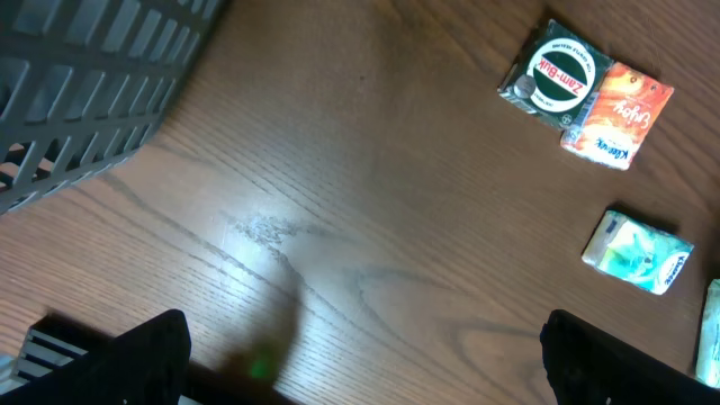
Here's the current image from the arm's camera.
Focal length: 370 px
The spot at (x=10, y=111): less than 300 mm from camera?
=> yep
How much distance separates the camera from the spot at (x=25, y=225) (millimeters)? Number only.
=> 326
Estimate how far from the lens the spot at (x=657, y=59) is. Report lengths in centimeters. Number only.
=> 31.0
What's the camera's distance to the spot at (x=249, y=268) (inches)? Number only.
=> 13.4
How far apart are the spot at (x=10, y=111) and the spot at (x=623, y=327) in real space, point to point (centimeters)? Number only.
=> 48.9
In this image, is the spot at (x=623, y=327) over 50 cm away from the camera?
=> nope
